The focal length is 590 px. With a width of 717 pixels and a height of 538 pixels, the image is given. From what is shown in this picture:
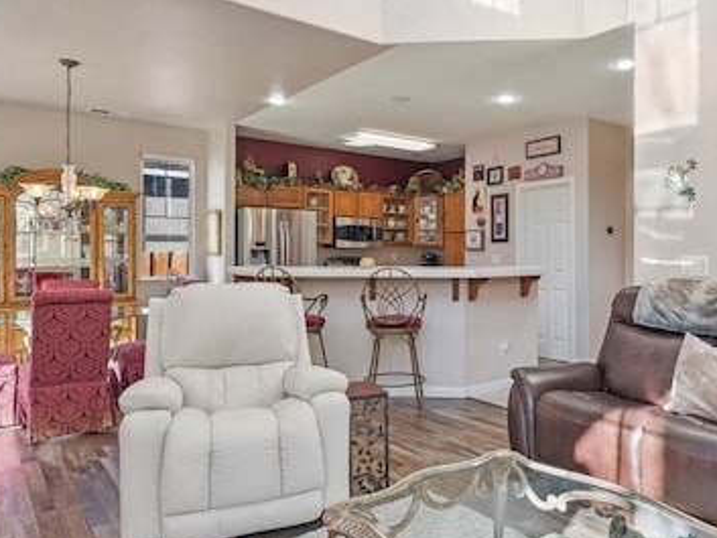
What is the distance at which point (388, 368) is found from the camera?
16.7 ft

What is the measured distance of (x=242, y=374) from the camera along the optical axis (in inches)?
120

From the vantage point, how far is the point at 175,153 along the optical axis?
7.09 m

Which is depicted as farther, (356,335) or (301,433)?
(356,335)

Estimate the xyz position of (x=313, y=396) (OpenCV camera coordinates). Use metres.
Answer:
(-0.18, 0.57, 2.72)

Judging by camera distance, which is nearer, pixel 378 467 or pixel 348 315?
pixel 378 467

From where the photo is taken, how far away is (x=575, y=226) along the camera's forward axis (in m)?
6.14

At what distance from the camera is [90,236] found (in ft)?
21.3

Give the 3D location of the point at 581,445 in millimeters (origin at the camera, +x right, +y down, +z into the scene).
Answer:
(1025, 807, 2586)

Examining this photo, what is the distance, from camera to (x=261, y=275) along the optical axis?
5.06 meters

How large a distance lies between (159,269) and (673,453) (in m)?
5.94

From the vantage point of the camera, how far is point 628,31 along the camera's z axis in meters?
3.73

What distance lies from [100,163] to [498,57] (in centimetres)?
437

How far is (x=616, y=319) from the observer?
3.11 metres

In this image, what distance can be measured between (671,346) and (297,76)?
3.57 meters

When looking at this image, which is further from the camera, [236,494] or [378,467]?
[378,467]

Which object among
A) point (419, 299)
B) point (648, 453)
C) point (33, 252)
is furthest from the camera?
point (33, 252)

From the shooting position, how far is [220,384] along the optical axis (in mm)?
3013

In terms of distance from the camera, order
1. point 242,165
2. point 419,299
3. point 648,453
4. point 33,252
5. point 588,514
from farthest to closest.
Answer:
1. point 242,165
2. point 33,252
3. point 419,299
4. point 648,453
5. point 588,514

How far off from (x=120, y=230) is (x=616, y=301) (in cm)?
524

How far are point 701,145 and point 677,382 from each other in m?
1.58

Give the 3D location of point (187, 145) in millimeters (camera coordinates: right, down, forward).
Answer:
(-1879, -1428, 7161)

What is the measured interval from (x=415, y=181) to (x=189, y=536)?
7.25m
